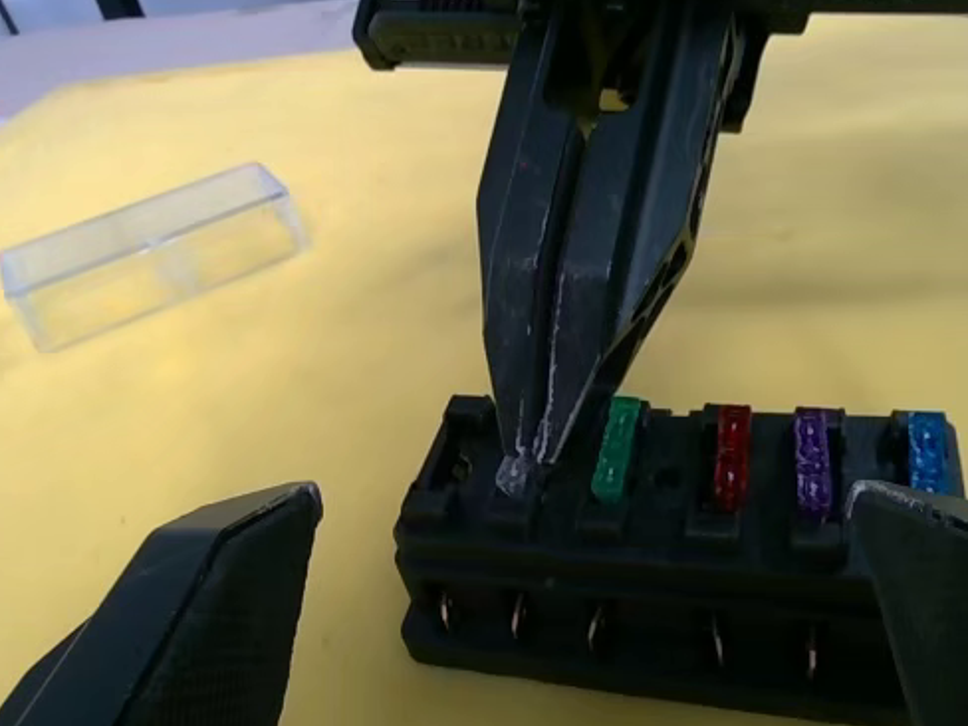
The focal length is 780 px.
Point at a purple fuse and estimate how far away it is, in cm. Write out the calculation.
Pixel: (814, 469)
Opposite edges: (811, 409), (815, 520)
Size in the image = sqrt((815 - 811)**2 + (520 - 409)**2) = 111 px
True size ~ 1.8 cm
Distance = focal length * true size / size in the image = 780 * 1.8 / 111 = 12.6 cm
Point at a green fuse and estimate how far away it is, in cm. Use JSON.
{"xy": [623, 409], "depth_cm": 13.8}
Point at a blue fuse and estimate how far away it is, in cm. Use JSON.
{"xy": [929, 427], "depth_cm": 11.9}
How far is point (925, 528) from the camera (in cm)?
8.4
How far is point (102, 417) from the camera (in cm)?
22.0
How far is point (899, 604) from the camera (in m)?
0.09
